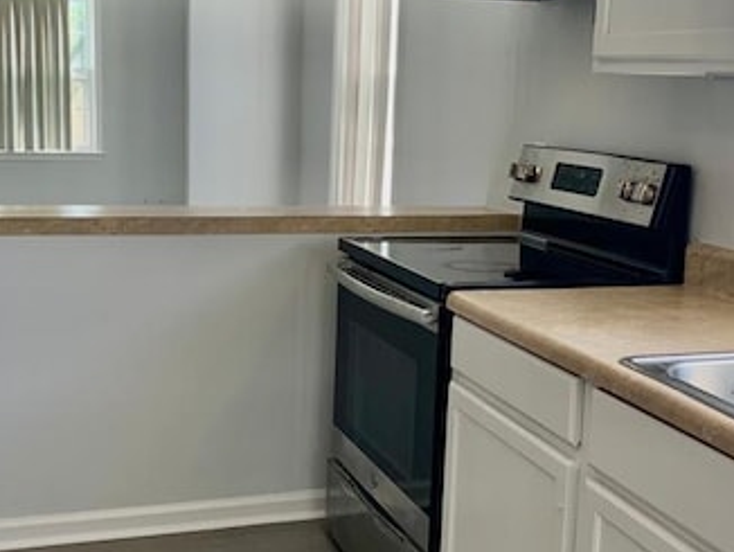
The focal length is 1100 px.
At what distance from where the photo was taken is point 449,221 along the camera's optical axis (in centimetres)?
333

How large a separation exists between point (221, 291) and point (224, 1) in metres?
4.67

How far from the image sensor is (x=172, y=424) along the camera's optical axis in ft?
10.8

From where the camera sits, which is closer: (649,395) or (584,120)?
(649,395)

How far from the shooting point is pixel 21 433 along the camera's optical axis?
315 cm

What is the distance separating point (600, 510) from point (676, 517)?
0.24 metres

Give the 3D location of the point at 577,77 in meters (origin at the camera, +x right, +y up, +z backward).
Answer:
(0.59, 0.55, -3.09)

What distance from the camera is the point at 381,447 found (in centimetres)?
285

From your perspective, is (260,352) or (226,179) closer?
(260,352)

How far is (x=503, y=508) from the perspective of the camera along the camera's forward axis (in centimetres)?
221

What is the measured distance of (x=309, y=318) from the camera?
3.35 metres

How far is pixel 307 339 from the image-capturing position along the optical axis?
3363 millimetres

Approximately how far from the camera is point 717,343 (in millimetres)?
1946

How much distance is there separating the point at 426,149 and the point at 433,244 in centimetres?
125

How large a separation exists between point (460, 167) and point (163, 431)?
1444 millimetres

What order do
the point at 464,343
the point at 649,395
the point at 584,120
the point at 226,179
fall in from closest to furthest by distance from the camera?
the point at 649,395
the point at 464,343
the point at 584,120
the point at 226,179

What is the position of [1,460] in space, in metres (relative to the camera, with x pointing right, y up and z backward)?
(-1.05, -0.53, -3.15)

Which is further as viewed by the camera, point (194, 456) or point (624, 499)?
point (194, 456)

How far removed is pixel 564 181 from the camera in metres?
2.93

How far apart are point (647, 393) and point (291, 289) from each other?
1779mm

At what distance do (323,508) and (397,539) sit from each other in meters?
0.77

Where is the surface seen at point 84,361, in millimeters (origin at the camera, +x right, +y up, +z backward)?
(-814, -247, -3171)

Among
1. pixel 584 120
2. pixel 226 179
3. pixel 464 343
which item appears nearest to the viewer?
pixel 464 343
